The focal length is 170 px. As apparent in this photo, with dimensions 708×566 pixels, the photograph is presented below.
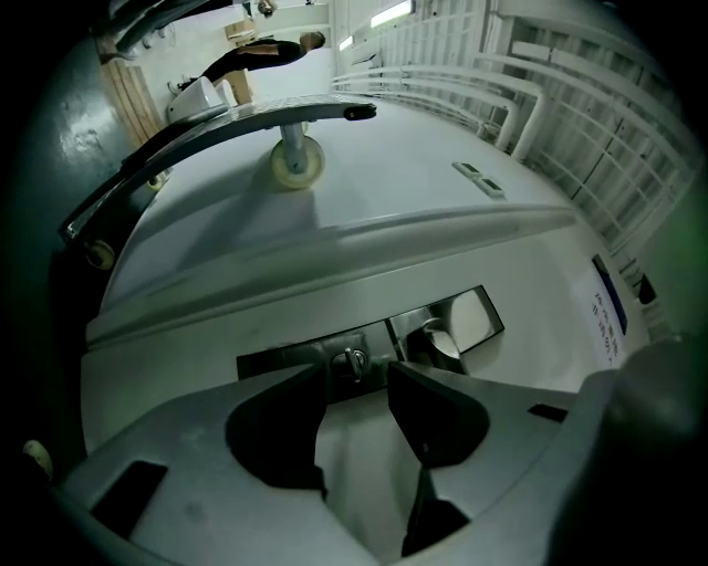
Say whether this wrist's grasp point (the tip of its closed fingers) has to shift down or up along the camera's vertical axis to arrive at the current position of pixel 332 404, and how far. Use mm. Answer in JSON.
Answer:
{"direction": "down", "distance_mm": 70}

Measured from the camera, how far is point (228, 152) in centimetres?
60.0

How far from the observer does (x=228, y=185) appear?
41.6 centimetres

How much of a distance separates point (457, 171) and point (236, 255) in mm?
641

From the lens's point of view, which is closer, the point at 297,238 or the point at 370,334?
the point at 370,334

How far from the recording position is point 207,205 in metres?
0.370

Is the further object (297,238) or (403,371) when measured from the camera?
(297,238)

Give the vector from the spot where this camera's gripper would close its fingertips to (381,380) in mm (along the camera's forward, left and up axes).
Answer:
(37, -16, -44)

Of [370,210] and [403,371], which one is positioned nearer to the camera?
[403,371]

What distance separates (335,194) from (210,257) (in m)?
0.298

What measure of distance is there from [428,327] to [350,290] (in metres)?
0.104

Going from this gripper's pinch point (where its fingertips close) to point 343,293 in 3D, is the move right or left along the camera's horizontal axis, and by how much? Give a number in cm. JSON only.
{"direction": "left", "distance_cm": 2.3}

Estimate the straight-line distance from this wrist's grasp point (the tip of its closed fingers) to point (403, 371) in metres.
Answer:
0.036

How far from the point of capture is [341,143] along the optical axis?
1.736 ft

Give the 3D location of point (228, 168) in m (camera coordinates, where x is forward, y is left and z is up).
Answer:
(0.488, 0.503, 0.444)

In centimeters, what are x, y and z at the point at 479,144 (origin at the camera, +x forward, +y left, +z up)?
(67.1, -71.8, 79.7)

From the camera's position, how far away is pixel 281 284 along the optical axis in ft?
0.696

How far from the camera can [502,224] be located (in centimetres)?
27.6

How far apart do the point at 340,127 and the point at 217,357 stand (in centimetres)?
98.9

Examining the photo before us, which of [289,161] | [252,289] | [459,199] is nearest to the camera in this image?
[252,289]

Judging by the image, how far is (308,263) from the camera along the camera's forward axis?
0.750 ft

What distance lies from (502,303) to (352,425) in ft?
0.811

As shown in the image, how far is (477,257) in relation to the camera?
0.752 ft

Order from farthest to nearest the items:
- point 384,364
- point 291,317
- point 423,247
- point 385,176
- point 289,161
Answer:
point 385,176 > point 289,161 > point 423,247 > point 291,317 > point 384,364

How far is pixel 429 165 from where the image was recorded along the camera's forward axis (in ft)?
1.459

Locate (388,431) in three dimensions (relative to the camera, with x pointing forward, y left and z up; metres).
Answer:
(0.131, -0.032, -0.150)

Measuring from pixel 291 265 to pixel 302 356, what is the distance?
4.96 inches
